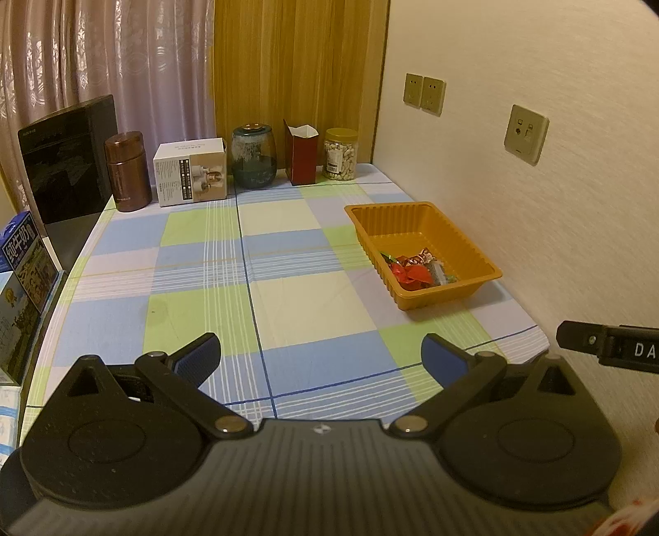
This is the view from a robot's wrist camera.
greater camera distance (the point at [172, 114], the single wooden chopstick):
Can't see any single wooden chopstick.
